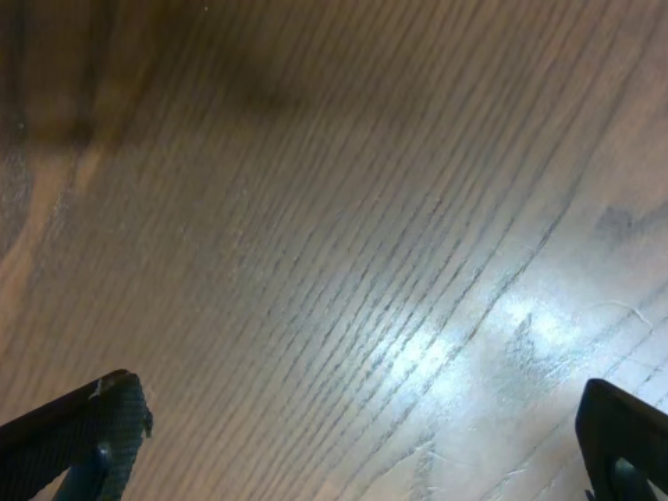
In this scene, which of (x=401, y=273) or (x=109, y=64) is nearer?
(x=109, y=64)

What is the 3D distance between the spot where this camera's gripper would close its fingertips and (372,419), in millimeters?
120

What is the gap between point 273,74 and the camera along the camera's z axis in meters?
0.16

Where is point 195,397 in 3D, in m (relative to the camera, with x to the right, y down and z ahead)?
(-0.059, 0.063, 0.196)

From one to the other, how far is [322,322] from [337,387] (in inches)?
1.29

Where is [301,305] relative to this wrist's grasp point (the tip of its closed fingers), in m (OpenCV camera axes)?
(-0.017, -0.012, 0.092)

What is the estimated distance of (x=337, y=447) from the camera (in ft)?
0.69

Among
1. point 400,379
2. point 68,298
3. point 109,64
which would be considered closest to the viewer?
point 109,64

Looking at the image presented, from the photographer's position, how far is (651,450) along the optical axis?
2.74 inches

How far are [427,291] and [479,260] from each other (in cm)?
2.5

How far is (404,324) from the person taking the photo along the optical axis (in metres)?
0.19

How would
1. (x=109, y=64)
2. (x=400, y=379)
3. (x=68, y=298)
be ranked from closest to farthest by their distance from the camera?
(x=109, y=64), (x=68, y=298), (x=400, y=379)

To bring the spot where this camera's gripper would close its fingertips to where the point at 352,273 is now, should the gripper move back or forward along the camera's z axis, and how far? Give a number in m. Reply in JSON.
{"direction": "forward", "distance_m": 0.090}

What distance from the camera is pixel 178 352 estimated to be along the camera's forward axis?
7.45 inches

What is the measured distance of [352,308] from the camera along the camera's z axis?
18.9cm

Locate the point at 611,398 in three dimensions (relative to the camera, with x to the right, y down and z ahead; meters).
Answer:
(0.052, 0.028, 0.081)

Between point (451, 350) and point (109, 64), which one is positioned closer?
point (109, 64)

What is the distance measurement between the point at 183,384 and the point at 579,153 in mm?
190

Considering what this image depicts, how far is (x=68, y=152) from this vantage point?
0.536 ft

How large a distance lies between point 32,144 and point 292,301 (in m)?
0.11

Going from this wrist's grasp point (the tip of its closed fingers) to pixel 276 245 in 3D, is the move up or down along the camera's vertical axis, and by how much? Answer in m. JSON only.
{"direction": "up", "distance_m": 0.036}

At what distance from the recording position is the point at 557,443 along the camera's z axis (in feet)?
0.72

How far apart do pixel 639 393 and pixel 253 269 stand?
0.20m

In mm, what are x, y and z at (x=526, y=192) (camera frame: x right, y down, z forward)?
(79, -23, 180)

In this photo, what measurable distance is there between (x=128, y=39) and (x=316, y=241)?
0.10 meters

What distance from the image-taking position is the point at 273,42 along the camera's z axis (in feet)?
0.52
